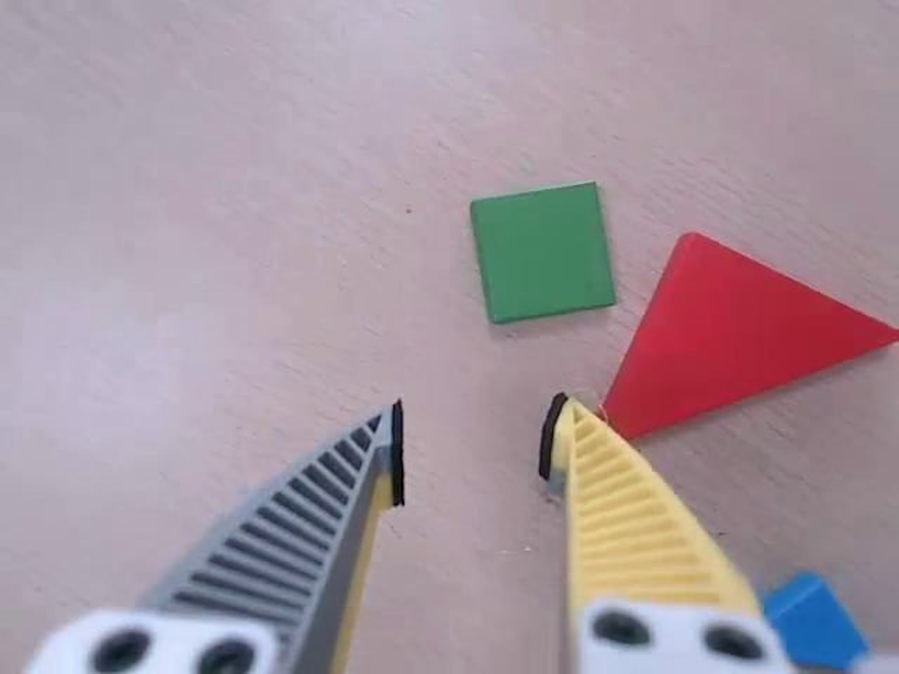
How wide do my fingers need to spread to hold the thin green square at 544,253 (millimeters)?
37

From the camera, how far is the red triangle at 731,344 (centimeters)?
18.5

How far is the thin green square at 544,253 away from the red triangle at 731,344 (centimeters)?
6.1

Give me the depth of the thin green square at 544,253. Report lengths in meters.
0.180

